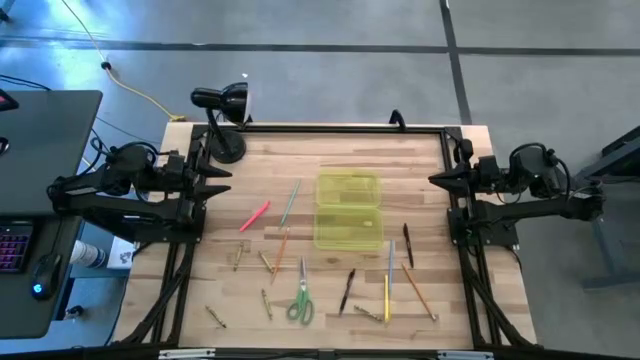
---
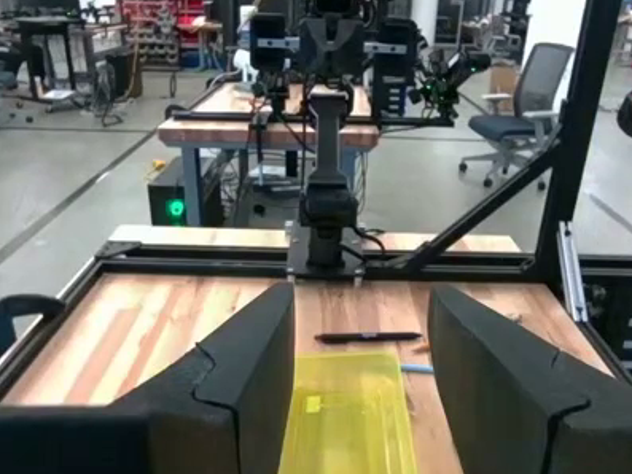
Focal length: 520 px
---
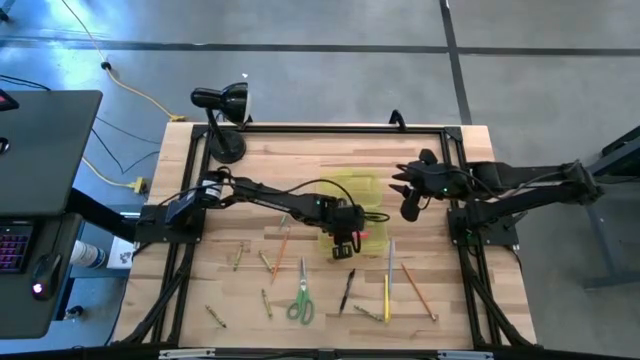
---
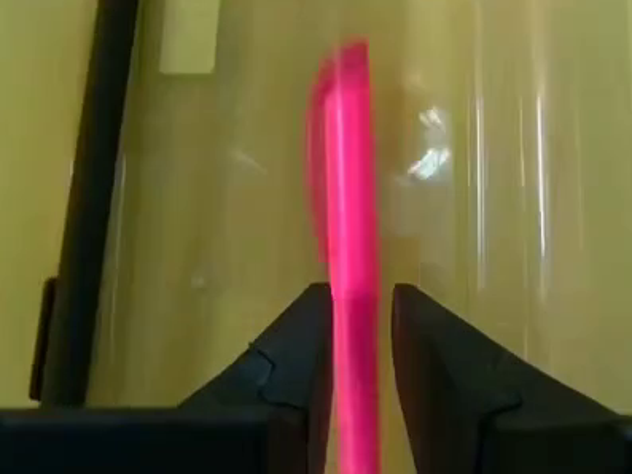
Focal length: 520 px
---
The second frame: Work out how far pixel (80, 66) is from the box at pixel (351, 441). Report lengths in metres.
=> 5.22 meters or so.
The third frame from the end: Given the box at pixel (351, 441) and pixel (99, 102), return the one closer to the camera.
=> The box at pixel (351, 441) is in front.
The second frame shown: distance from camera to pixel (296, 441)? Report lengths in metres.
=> Estimated at 0.53 meters.
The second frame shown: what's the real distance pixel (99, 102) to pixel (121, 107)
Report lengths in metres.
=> About 0.45 meters, straight-line.
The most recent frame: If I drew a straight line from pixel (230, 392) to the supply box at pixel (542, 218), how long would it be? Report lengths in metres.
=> About 0.10 meters, straight-line.
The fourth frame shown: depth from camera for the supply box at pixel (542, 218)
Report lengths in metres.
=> The supply box at pixel (542, 218) sits about 0.14 meters away.
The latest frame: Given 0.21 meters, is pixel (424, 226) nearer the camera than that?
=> yes
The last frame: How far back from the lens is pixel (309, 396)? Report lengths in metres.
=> Close to 0.06 meters.
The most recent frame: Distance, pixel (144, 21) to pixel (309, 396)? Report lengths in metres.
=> Approximately 0.12 meters.
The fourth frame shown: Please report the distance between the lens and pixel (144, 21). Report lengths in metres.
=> Pixel (144, 21) sits about 0.14 meters away.
